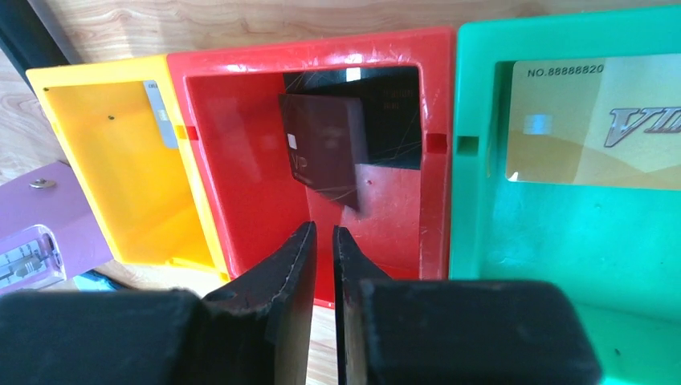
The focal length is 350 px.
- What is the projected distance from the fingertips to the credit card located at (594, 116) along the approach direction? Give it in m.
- 0.027 m
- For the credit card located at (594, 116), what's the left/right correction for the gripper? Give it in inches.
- right by 4.2 in
